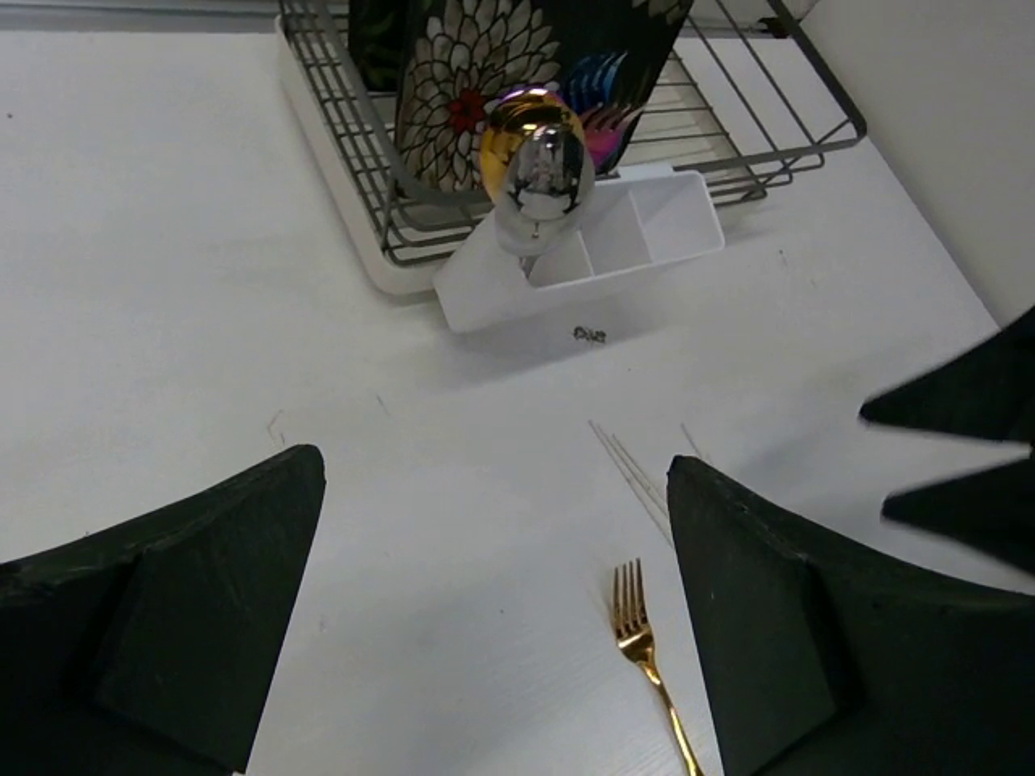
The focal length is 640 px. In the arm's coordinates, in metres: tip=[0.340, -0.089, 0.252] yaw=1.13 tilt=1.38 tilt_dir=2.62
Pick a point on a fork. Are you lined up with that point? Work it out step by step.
Fork: at (634, 634)
Spot straight below the gripper: (343, 612)
Offset right in the image ~ 0.184 m
Offset up in the image ~ -0.002 m
Image right, in the arm's axes = (cos(yaw), sin(yaw)) = (cos(1.13), sin(1.13)) = (0.427, 0.904)
Image up, in the arm's axes = (-sin(yaw), cos(yaw)) = (-0.904, 0.427)
Move = offset right * image right + offset up * image up = 0.184 * (0.427, 0.904) + (-0.002) * (-0.904, 0.427) = (0.080, 0.165) m
Goal = tip + move = (0.340, -0.089) + (0.080, 0.165) = (0.420, 0.076) m
Length of the move = sqrt(0.080**2 + 0.165**2) = 0.183 m
Lined up (within 0.02 m)? 0.183 >= 0.02, so no
